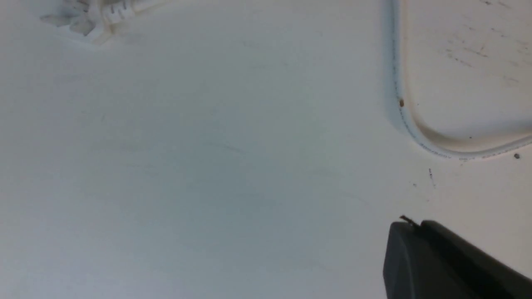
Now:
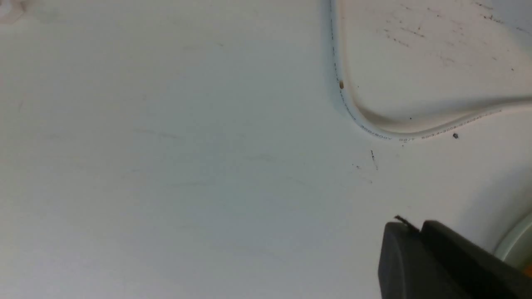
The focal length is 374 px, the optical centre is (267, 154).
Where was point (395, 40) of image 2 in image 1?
[457, 59]
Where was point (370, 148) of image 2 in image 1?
[429, 166]
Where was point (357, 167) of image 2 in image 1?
[415, 184]
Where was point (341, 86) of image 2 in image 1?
[402, 104]
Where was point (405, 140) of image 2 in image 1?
[465, 159]
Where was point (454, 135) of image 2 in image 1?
[516, 155]
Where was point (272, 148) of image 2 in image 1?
[331, 163]
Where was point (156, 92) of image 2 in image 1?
[224, 107]
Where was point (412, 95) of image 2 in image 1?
[473, 114]
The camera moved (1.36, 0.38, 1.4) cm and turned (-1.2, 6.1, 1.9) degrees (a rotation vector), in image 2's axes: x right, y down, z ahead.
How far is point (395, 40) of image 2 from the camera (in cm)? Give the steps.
Same point in image 1: (457, 59)
Lens distortion: small
With the camera's turn undone = (457, 59) rotated by (1.2, -6.1, -1.9) degrees = (407, 50)
Shift in x = 407 − 395 = 12 px
Pixels from centre = 407 − 267 = 140 px
Depth = (focal length × move right − pixels from centre × move ahead) ÷ shift = (374 × 1.36 − 140 × 1.4) ÷ 12 = (508.64 − 196) ÷ 12 = 312.64 ÷ 12 = 26.1 cm
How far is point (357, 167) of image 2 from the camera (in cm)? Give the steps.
Same point in image 1: (415, 184)
Lens distortion: small
With the camera's turn undone = (415, 184) rotated by (1.2, -6.1, -1.9) degrees = (371, 171)
Shift in x = 371 − 357 = 14 px
Pixels from centre = 371 − 267 = 104 px
Depth = (focal length × move right − pixels from centre × move ahead) ÷ shift = (374 × 1.36 − 104 × 1.4) ÷ 14 = (508.64 − 145.6) ÷ 14 = 363.04 ÷ 14 = 25.9 cm
